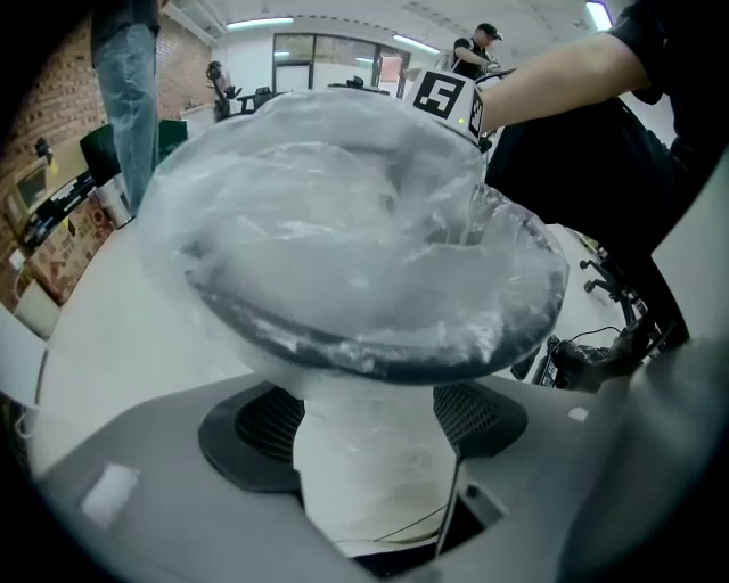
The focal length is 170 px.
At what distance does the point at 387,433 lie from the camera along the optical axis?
0.21m

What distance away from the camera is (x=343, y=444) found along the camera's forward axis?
19.7 cm

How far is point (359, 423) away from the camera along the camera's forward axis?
22.0 cm

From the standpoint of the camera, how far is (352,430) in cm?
21.1

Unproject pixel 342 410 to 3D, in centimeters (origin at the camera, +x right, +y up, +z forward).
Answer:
(-3.8, -18.9, 22.8)

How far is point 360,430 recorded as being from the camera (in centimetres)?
21.2

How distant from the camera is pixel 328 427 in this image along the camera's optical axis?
0.21 meters

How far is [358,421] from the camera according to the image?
221 mm

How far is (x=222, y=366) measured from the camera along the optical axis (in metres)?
0.23

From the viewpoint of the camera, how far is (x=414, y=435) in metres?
0.22
